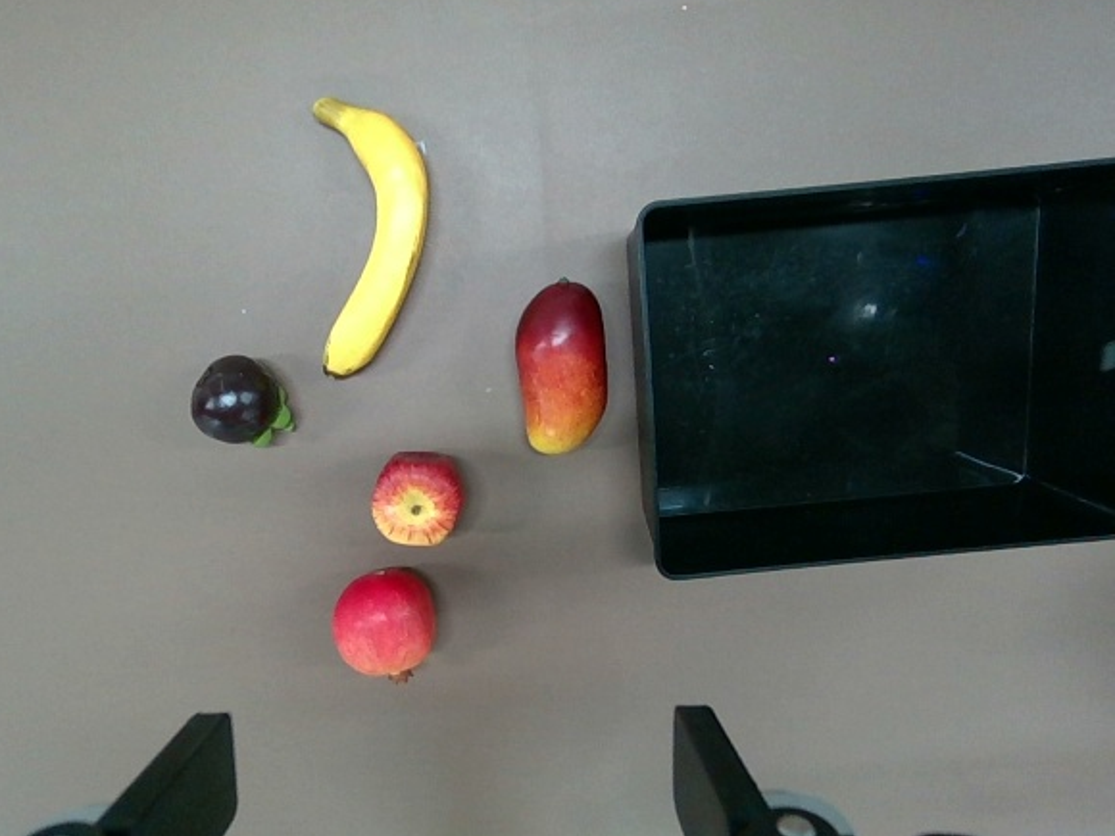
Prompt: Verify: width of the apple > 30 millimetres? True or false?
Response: true

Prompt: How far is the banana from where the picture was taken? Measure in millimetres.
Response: Looks like 501 millimetres.

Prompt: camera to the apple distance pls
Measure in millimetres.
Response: Its depth is about 516 millimetres.

